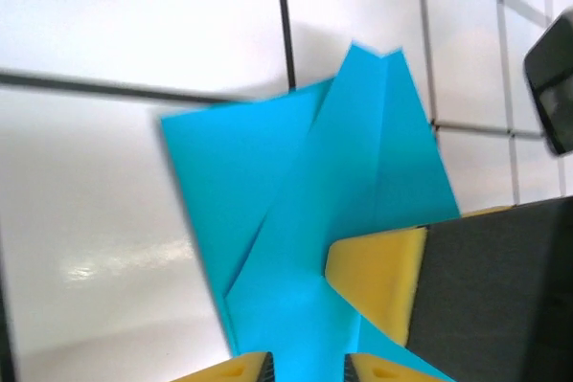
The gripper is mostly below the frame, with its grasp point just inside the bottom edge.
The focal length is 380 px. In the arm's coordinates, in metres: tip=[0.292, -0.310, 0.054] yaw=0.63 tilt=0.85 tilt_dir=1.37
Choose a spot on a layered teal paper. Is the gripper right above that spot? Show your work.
Layered teal paper: pixel (285, 176)
Going straight down, the gripper lands at: (222, 339)
Gap right in the image: about 0.020 m
Gap up in the image: about 0.057 m
Image right, in the arm's axes = (cos(yaw), sin(yaw)) = (cos(0.63), sin(0.63)) = (0.808, 0.589)
Image up, in the arm's axes = (-sin(yaw), cos(yaw)) = (-0.589, 0.808)
Move = gap right * image right + gap up * image up = 0.020 * (0.808, 0.589) + 0.057 * (-0.589, 0.808) = (-0.017, 0.058) m
Goal = tip + move = (0.292, -0.310) + (-0.017, 0.058) = (0.275, -0.252) m
Distance to move = sqrt((-0.017)^2 + 0.058^2) = 0.060 m
Lined up (within 0.02 m)? 0.060 >= 0.02, so no
